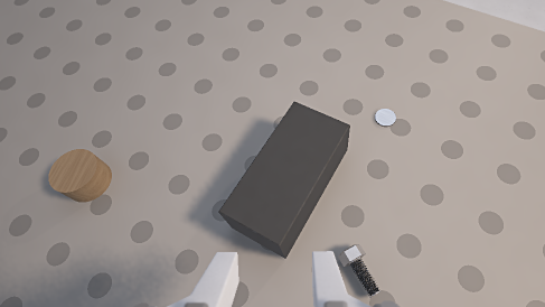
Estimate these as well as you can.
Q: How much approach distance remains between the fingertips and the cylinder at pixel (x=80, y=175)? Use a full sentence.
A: Along where the gripper points, the separation between its tips and the cylinder at pixel (x=80, y=175) is 13.9 cm.
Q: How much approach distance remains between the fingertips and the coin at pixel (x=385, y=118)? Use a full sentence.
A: Along where the gripper points, the separation between its tips and the coin at pixel (x=385, y=118) is 17.8 cm.
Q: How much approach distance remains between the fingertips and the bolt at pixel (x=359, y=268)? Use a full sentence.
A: Along where the gripper points, the separation between its tips and the bolt at pixel (x=359, y=268) is 9.1 cm.
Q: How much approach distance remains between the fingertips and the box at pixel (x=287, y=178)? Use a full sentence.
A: Along where the gripper points, the separation between its tips and the box at pixel (x=287, y=178) is 10.7 cm.
